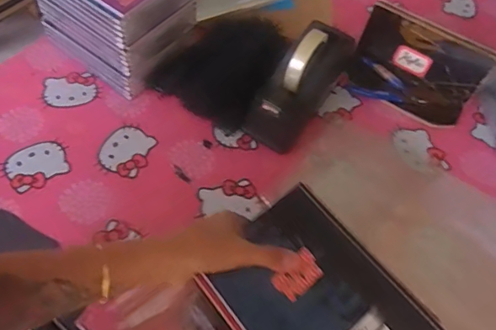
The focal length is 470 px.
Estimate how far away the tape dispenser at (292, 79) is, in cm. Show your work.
Endpoints: (337, 29), (260, 143)
Actual size ≈ 20.5 cm
Size in pixels = √((337 - 260)² + (143 - 29)²) = 138 px
Depth = focal length × actual size / size in pixels = 470 × 20.5 / 138 = 69.8 cm
